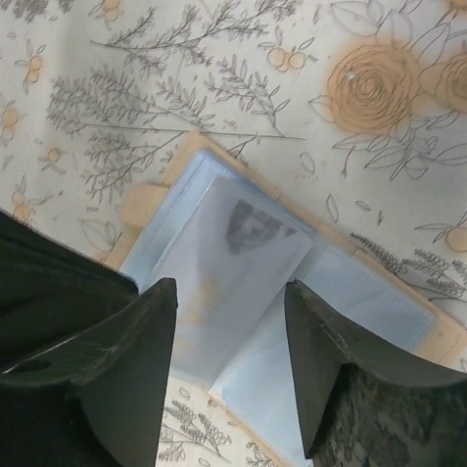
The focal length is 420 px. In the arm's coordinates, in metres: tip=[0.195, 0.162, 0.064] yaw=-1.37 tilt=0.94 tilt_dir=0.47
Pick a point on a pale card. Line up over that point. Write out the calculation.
Pale card: pixel (245, 247)
Where the gripper would land: (261, 279)
Gap right in the image ≈ -0.005 m
Gap up in the image ≈ 0.014 m
Image right, in the arm's axes = (cos(yaw), sin(yaw)) = (cos(-1.37), sin(-1.37)) = (0.199, -0.980)
Image up, in the arm's axes = (-sin(yaw), cos(yaw)) = (0.980, 0.199)
Move = gap right * image right + gap up * image up = -0.005 * (0.199, -0.980) + 0.014 * (0.980, 0.199) = (0.013, 0.008) m
Target = tip + move = (0.195, 0.162) + (0.013, 0.008) = (0.208, 0.170) m
Length of the move = sqrt(0.013^2 + 0.008^2) = 0.015 m
Lined up to begin with (within 0.02 m)? 0.015 < 0.02, so yes
